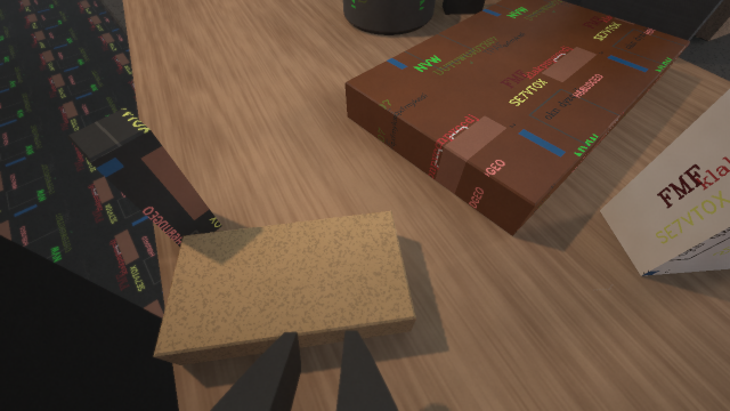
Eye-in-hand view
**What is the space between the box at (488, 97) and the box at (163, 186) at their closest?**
About 10.3 centimetres.

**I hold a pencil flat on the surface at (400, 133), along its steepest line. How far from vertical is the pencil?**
About 0 deg.

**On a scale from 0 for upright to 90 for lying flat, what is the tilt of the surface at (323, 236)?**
About 90 deg.

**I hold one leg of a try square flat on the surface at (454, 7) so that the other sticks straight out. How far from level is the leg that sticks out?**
About 1 deg.

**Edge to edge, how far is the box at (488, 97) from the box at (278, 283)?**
About 4.3 centimetres.

